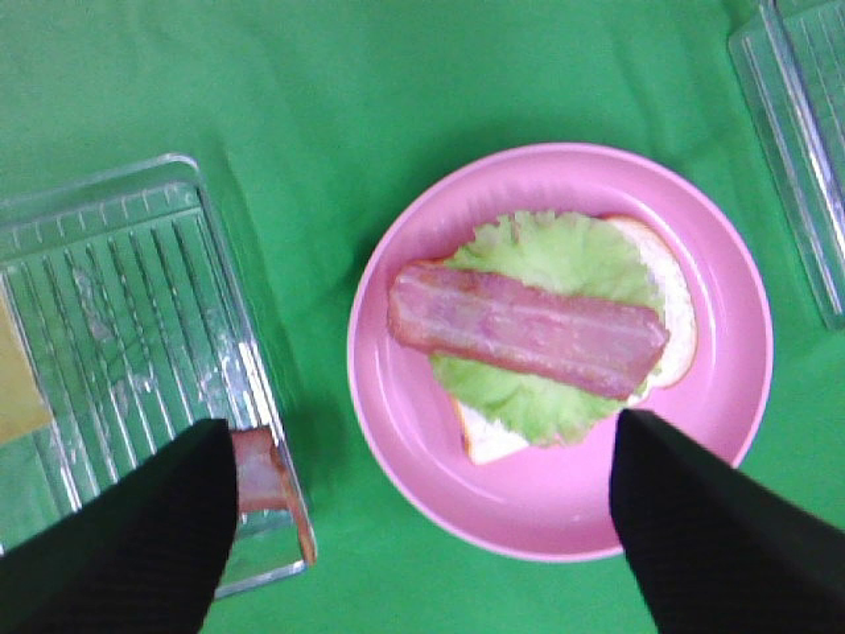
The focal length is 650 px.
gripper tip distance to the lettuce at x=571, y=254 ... 21.9 centimetres.
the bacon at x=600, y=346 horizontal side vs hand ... Right.
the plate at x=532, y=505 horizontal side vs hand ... Right.
